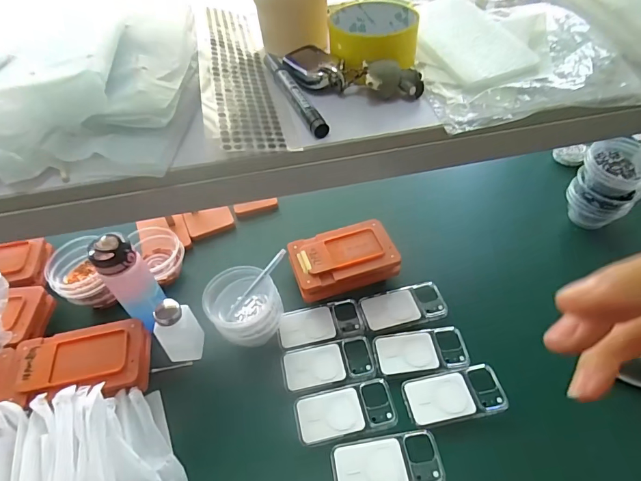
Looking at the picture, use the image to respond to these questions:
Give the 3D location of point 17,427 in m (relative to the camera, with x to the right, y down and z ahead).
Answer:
(-0.422, 0.260, 0.571)

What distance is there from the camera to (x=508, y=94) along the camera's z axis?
1.104 feet

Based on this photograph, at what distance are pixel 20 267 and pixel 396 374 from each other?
2.396 ft

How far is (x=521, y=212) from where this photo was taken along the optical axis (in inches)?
42.08

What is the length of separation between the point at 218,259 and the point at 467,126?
0.695 m

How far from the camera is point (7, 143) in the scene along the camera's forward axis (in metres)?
0.301

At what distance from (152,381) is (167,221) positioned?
0.370 meters

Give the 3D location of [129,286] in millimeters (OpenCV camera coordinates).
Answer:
(-311, 75, 669)

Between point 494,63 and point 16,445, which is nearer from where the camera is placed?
point 494,63

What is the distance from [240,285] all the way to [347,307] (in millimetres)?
197

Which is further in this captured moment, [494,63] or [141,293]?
[141,293]

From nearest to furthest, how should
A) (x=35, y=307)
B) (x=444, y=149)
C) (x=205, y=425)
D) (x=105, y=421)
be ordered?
(x=444, y=149) → (x=105, y=421) → (x=205, y=425) → (x=35, y=307)

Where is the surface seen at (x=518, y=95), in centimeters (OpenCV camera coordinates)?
(16.1, -11.8, 33.4)

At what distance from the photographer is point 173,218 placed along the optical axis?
0.912 meters

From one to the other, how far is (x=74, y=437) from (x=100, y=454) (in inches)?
1.67

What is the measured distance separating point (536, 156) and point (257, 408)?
2.859 feet

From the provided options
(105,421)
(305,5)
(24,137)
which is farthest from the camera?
(105,421)

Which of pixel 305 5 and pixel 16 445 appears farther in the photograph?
pixel 16 445

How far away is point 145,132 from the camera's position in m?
0.320

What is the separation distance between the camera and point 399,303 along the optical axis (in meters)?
0.750

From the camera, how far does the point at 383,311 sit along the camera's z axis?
74.0 cm

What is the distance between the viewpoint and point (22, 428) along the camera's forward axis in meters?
0.571

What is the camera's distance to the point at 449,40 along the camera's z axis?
1.311 ft
